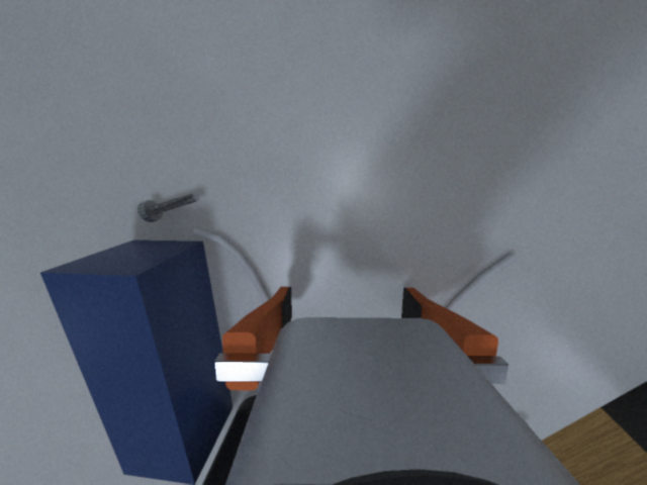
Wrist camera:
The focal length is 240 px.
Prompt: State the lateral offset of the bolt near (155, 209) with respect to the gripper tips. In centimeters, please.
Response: left by 12.6 centimeters

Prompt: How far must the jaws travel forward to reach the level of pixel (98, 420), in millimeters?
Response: 56 millimeters

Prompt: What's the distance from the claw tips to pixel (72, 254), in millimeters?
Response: 217 millimeters

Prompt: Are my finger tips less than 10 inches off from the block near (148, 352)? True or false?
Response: true

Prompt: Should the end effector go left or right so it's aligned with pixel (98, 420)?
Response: left

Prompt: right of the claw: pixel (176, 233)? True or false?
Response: false

